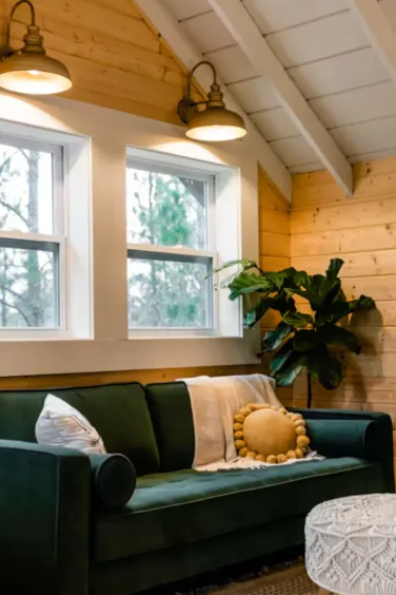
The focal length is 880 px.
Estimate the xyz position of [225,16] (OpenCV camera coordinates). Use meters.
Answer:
(0.14, -1.35, 4.28)

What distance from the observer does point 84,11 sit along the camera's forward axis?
13.9 ft

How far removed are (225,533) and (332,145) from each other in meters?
2.39

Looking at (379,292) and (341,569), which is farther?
(379,292)

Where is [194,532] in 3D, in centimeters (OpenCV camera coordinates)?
(-1, 85, 318)

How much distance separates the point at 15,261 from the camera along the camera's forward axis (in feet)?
13.3

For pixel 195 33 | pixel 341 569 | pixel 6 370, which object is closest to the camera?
pixel 341 569

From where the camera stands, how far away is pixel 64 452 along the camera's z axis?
2875 mm

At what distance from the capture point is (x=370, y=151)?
484cm

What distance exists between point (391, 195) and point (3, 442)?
2.62 meters

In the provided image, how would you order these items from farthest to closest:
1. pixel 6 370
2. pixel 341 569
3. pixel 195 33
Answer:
pixel 195 33 > pixel 6 370 > pixel 341 569

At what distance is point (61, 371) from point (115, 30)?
1.70 meters

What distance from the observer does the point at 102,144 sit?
4.23 meters

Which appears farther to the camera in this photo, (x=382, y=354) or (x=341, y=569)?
(x=382, y=354)

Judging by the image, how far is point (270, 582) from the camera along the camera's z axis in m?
3.65

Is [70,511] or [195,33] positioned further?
[195,33]

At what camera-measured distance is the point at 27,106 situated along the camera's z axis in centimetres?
394

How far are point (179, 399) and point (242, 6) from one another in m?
1.94

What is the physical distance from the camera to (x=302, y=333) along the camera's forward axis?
184 inches

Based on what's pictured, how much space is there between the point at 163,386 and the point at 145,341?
1.07 ft

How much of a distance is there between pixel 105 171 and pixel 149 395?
109 centimetres

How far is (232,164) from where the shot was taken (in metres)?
4.90

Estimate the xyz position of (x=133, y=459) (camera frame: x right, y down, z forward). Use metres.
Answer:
(-0.28, 0.70, 3.80)
